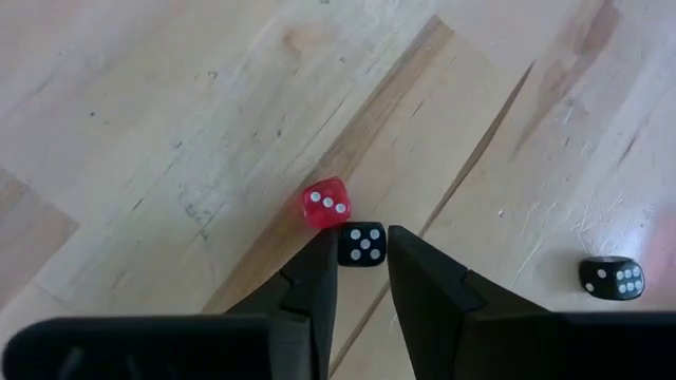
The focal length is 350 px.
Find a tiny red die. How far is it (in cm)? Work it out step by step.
Position in the image: (327, 209)
Edges: (303, 210), (348, 197)
Size in pixels = sqrt((348 - 303)^2 + (210 - 197)^2) = 47 px
True size: about 1.4 cm
Distance from the camera = focal length * true size / size in pixels = 350 * 1.4 / 47 = 10.4 cm
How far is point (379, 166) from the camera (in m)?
0.121
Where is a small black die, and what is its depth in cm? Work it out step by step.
Position in the image: (362, 243)
Edges: (362, 222), (362, 266)
Size in pixels = 266 - 222 = 44 px
True size: about 1.3 cm
Distance from the camera = focal length * true size / size in pixels = 350 * 1.3 / 44 = 10.3 cm
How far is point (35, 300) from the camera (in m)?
0.096
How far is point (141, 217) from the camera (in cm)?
10.4
